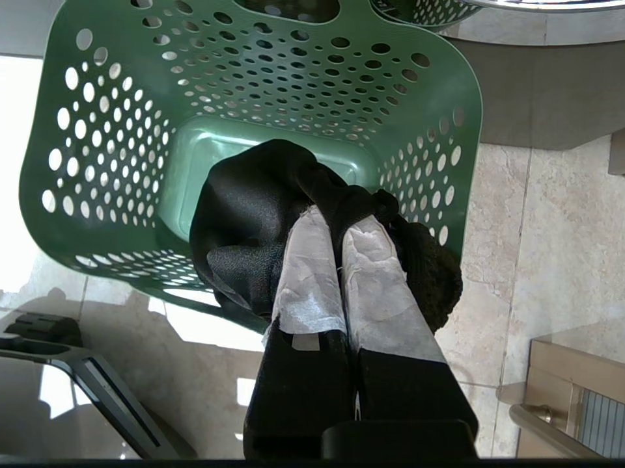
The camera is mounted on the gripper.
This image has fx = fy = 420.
For this image, determine the depth of the point at column 116, row 56. Reply in plain English.
Answer: Estimated at 43 cm.
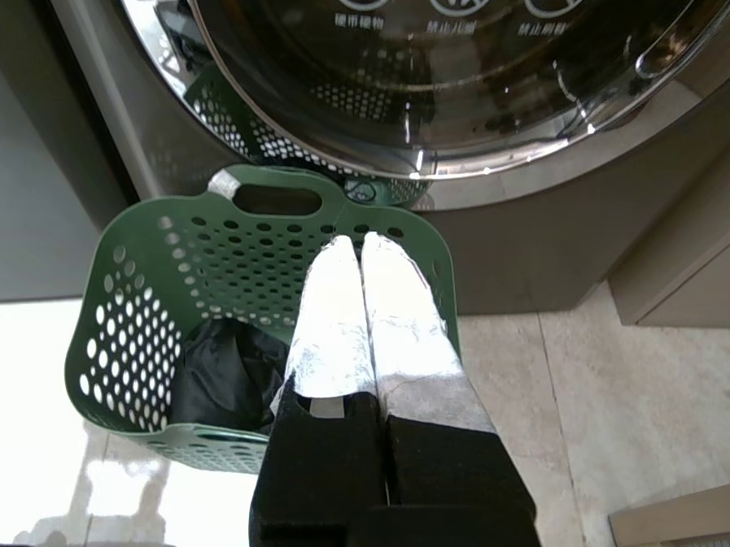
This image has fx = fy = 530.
For this image, determine the depth of the point at column 413, row 88. Reply in plain English.
Answer: Estimated at 49 cm.
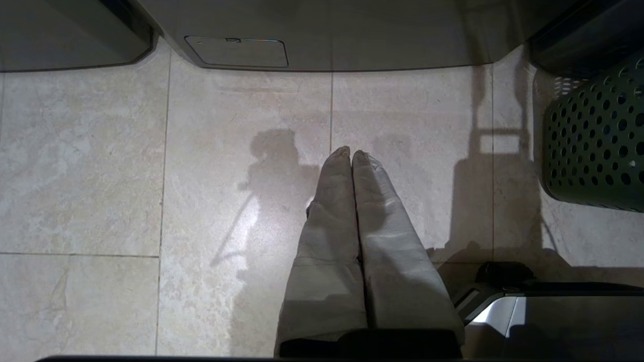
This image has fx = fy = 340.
For this image, determine the depth of the point at column 301, row 89. Reply in plain English.
Answer: Estimated at 69 cm.
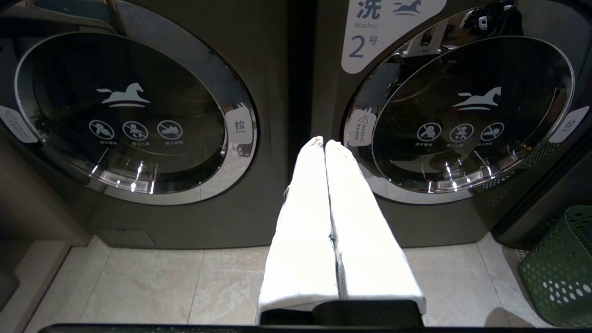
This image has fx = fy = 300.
For this image, determine the depth of the point at column 336, row 28. Reply in plain English.
Answer: Estimated at 51 cm.
